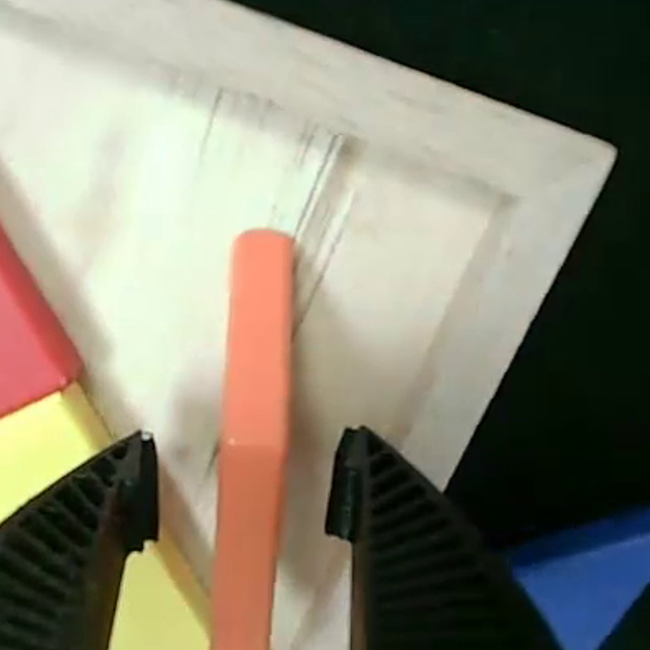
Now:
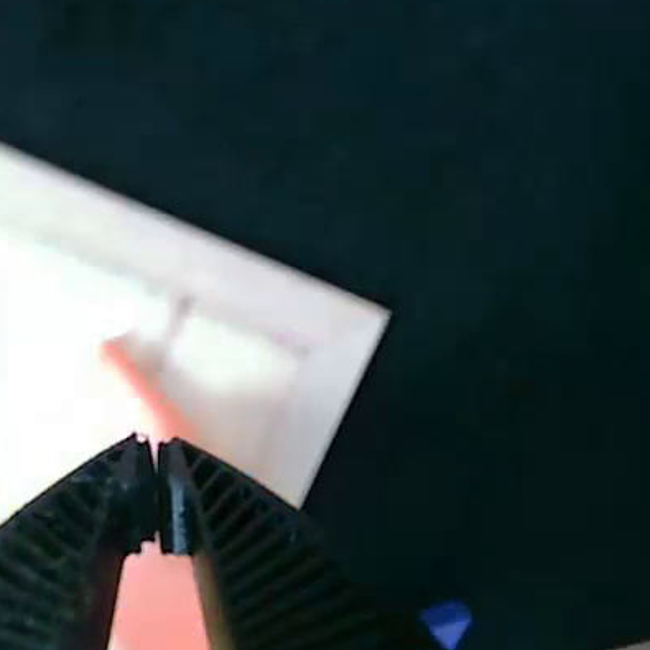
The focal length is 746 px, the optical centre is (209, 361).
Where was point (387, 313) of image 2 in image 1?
[613, 152]
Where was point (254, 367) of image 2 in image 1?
[432, 227]
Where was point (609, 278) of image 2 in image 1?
out of view
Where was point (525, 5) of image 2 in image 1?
out of view
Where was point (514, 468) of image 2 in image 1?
out of view
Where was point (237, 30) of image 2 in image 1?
out of view
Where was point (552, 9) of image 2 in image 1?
out of view
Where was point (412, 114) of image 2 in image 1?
out of view
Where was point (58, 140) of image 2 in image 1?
out of view
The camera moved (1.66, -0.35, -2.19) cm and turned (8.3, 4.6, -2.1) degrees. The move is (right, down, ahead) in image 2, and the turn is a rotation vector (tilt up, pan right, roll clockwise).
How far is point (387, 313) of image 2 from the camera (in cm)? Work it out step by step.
Match in image 1: (613, 152)
Lens distortion: small
Corrected for the turn = (613, 152) rotated by (-8.3, -4.6, 2.1) degrees = (534, 283)
Parallax in x = 534 − 387 = 147 px
Pixels from centre = 534 − 209 = 325 px
Depth = (focal length × move right − pixels from centre × move ahead) ÷ parallax = (746 × 1.66 − 325 × (-2.19)) ÷ 147 = (1238.36 − (-711.75)) ÷ 147 = 1950.11 ÷ 147 = 13.3 cm
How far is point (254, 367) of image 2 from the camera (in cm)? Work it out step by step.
Match in image 1: (432, 227)
Lens distortion: small
Corrected for the turn = (432, 227) rotated by (-8.3, -4.6, 2.1) degrees = (368, 345)
Parallax in x = 368 − 254 = 114 px
Pixels from centre = 368 − 209 = 159 px
Depth = (focal length × move right − pixels from centre × move ahead) ÷ parallax = (746 × 1.66 − 159 × (-2.19)) ÷ 114 = (1238.36 − (-348.21)) ÷ 114 = 1586.57 ÷ 114 = 13.9 cm
